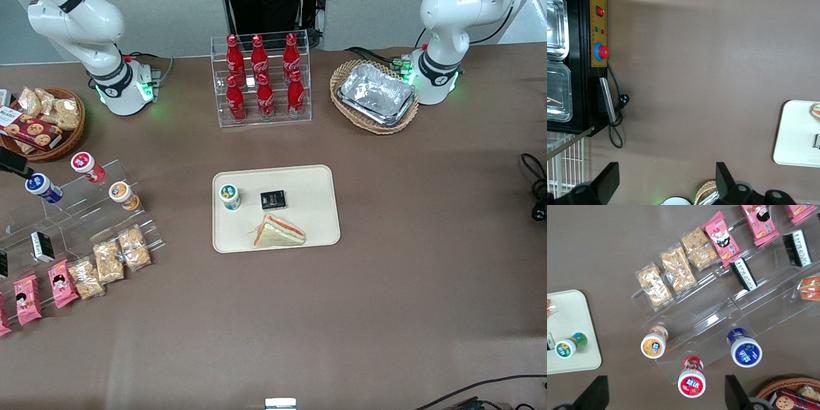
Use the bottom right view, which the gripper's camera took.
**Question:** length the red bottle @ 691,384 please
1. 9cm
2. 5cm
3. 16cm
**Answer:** 1

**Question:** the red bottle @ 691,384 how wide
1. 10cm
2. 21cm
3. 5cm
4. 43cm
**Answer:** 3

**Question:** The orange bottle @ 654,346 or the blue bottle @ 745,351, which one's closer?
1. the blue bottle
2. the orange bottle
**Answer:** 1

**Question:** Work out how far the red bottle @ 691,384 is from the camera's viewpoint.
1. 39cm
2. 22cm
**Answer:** 1

